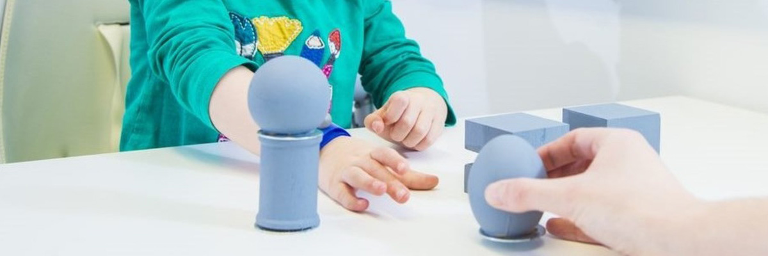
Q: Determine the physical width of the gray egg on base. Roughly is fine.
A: 6 cm
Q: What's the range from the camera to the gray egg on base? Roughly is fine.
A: 111 cm
